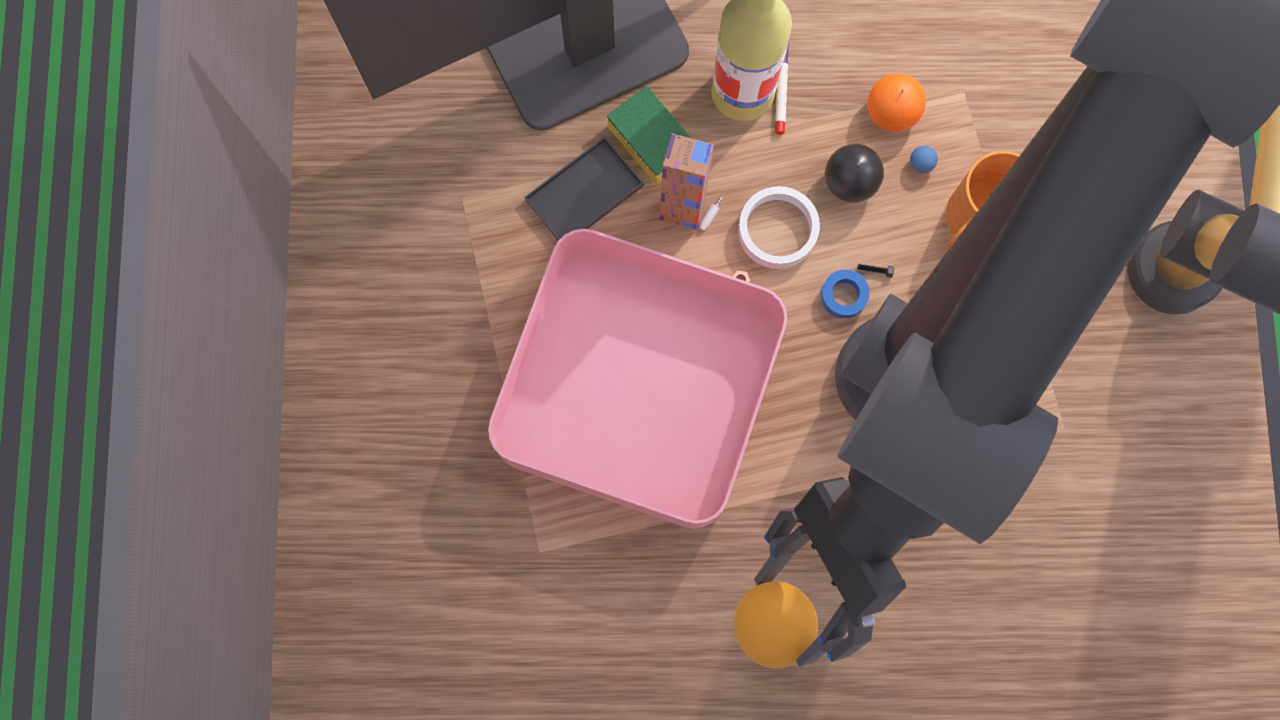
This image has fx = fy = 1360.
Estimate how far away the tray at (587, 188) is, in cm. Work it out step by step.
Physical span ≈ 12.2 cm
Edges: (543, 222), (624, 161)
Apparent span = √((624 - 543)² + (222 - 161)²) = 101 px
Distance from the camera = focal length × physical span / apparent span = 1360 × 12.2 / 101 = 164.3 cm
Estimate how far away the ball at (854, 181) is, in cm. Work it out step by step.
Physical span ≈ 6.6 cm
Edges: (854, 144), (854, 202)
Apparent span = 202 - 144 = 58 px
Distance from the camera = focal length × physical span / apparent span = 1360 × 6.6 / 58 = 154.8 cm
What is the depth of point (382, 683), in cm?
149.2
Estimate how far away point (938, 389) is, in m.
0.910
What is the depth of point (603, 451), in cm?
154.0
